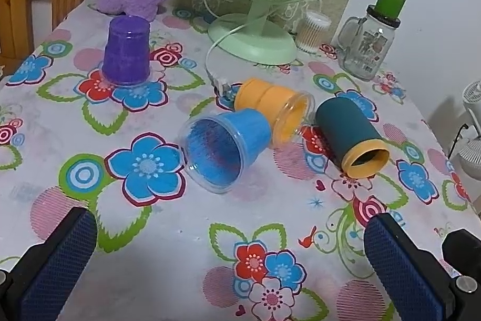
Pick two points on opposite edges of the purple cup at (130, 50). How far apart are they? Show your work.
Physical size: about 5.8 cm
Opposite edges: (104, 50), (149, 50)
Size in the image = 149 - 104 = 45 px
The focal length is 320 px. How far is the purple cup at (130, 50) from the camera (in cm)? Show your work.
Distance = focal length * physical size / size in the image = 320 * 5.8 / 45 = 41.2 cm
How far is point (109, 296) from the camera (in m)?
0.213
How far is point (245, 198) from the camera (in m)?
0.325
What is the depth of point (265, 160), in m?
0.375
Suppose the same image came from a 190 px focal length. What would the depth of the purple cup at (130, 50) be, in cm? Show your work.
Distance = focal length * physical size / size in the image = 190 * 5.8 / 45 = 24.5 cm
